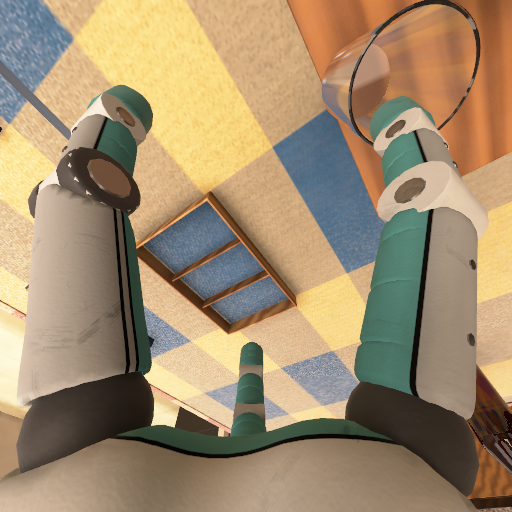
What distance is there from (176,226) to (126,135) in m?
0.27

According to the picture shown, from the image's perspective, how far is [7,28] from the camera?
0.22 m

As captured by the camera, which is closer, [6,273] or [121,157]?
[121,157]

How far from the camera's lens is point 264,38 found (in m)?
0.22

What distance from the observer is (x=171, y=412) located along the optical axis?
248.2 centimetres

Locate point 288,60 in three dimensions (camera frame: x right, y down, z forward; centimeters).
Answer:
(3.0, -18.2, 22.5)

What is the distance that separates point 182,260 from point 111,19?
26.4 cm

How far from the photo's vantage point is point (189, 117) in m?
0.26

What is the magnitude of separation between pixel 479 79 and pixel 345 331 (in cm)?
38.5

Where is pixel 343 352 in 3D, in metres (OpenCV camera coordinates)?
(0.179, 0.197, 0.495)

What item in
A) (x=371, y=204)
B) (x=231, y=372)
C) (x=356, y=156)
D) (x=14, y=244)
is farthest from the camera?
(x=231, y=372)

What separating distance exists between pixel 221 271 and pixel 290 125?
0.22m

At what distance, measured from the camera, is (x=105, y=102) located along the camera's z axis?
0.07 m

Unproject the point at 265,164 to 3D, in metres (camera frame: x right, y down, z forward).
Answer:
(0.011, -0.106, 0.281)

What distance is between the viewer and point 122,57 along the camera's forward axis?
8.93 inches

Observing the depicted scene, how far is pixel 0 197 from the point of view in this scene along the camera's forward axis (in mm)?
313

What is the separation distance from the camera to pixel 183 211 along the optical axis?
1.008 feet

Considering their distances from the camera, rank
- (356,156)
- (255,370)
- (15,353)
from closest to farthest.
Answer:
(255,370) < (356,156) < (15,353)

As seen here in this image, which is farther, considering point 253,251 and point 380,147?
point 253,251

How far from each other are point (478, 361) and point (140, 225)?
27.33 inches

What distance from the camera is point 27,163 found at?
0.29 m

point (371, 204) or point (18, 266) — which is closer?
point (371, 204)

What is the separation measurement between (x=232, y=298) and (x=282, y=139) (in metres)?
0.26
